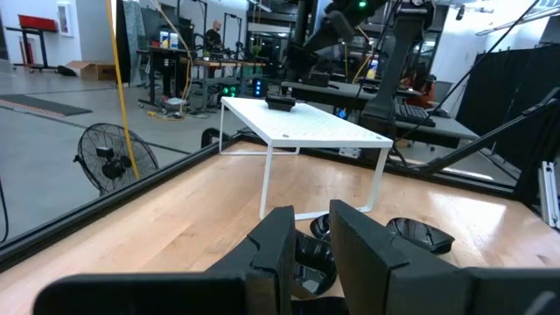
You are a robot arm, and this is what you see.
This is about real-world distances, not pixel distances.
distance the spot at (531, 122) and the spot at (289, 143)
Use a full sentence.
The straight-line distance between the spot at (531, 122) and the spot at (289, 143) is 0.591 m.
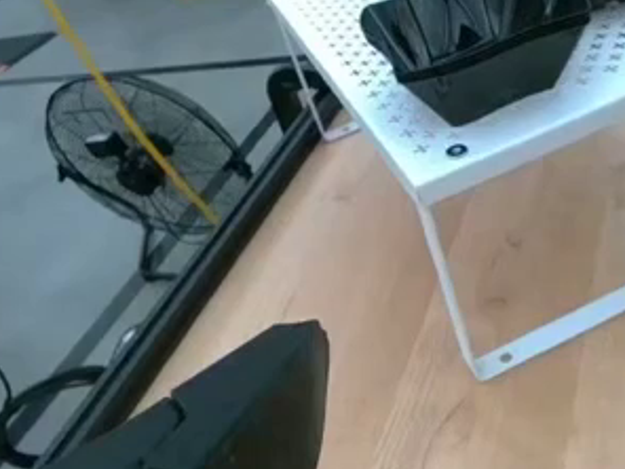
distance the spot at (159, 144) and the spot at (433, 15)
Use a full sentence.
The straight-line distance between the spot at (159, 144) and the spot at (433, 15) is 1.537 m.
